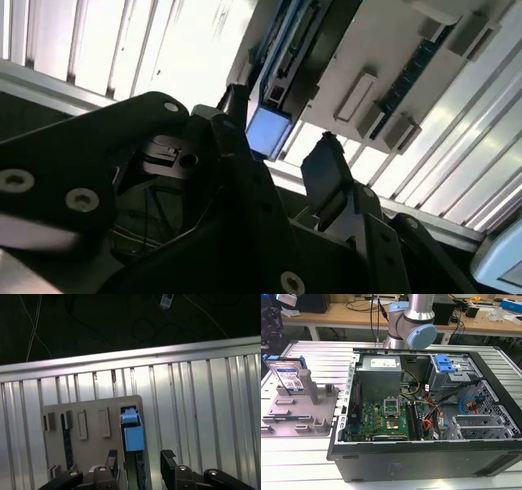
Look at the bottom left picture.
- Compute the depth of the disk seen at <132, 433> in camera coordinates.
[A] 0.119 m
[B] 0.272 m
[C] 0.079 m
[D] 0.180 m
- [D] 0.180 m
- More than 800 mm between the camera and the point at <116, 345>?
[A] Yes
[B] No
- [A] Yes
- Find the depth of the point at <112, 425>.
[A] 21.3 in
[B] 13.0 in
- [B] 13.0 in
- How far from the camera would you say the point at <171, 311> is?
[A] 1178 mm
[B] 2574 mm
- [A] 1178 mm
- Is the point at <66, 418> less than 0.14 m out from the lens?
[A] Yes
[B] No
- [B] No
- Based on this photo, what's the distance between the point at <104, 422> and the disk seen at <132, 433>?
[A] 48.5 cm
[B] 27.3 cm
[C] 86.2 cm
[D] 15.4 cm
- [D] 15.4 cm
